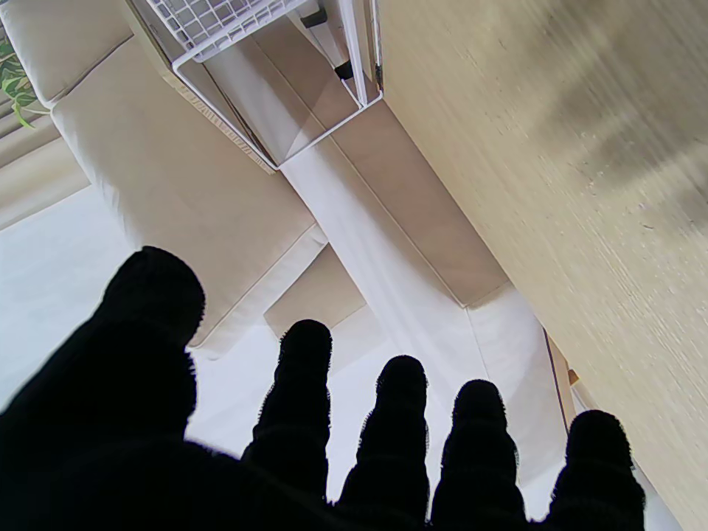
Can you tell how far the surface at (265, 294) is from the camera, in millimetres? Just the number. -> 531
the depth at the surface at (56, 276), in millimetres? Just the number. -> 549
Estimate the distance from the camera to the surface at (526, 240). Measure in millimetres. Just the number. -> 301
Estimate the camera's range to the surface at (71, 236). Measure in millimetres. Just the number. -> 555
Which is nearest the camera out of the surface at (540, 100) and the surface at (203, 356)? -> surface at (540, 100)
How far into the scene is the surface at (468, 304), counting from the camera, in millimetres? Just the number. -> 522
